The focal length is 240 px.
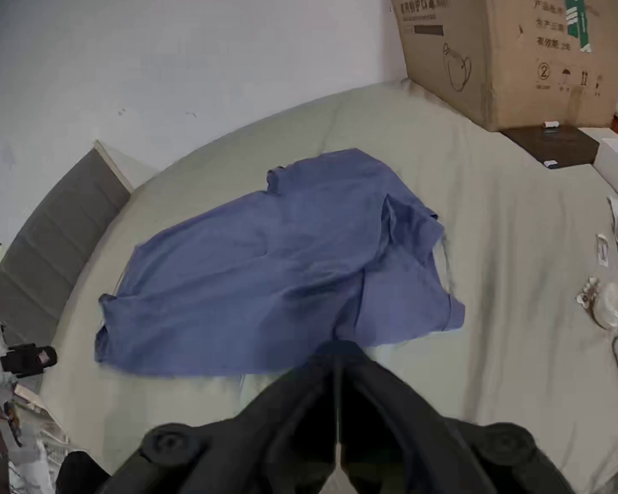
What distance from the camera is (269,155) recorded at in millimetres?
596

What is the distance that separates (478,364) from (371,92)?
0.875 metres

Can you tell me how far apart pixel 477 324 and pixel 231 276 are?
1.022ft

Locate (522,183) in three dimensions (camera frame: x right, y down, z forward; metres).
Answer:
(0.323, -0.099, 0.261)

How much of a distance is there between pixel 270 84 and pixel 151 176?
80.7 centimetres

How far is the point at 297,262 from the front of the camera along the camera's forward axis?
0.308 metres

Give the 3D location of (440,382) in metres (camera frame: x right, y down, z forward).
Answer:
(0.112, 0.120, 0.169)

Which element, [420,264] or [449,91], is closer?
[420,264]

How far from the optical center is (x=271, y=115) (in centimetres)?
91.1

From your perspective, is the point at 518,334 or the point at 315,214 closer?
the point at 518,334

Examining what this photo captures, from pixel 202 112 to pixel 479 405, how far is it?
1.221m

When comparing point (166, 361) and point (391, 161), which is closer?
point (166, 361)

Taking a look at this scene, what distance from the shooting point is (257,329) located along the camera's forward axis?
0.866 feet

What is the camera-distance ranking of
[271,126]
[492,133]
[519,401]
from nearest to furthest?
1. [519,401]
2. [492,133]
3. [271,126]

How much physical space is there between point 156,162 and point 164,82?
0.424 metres

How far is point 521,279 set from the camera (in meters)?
0.189

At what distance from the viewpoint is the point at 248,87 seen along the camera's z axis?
834 mm

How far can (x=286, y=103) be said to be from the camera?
0.894m

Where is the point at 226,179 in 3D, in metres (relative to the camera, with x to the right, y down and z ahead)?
(-0.218, -0.175, 0.599)

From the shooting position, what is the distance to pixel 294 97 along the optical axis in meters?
0.872

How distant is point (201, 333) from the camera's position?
0.296 meters

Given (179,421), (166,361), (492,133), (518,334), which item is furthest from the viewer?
(492,133)

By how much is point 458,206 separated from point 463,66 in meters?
0.393
